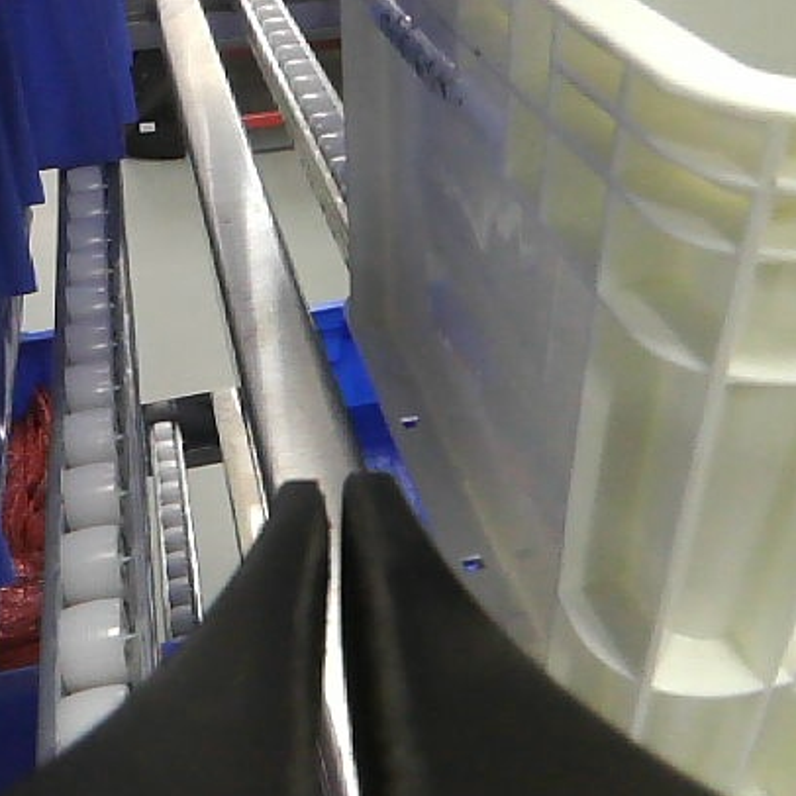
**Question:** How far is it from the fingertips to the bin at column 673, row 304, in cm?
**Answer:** 10.2 cm

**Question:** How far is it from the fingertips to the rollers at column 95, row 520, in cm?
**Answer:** 28.9 cm

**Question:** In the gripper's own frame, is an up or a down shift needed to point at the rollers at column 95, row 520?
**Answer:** down

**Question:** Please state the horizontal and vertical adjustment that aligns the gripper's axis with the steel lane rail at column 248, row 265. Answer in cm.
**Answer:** 3.6 cm to the left, 8.2 cm down

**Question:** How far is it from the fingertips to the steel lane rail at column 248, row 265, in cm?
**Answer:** 34.5 cm

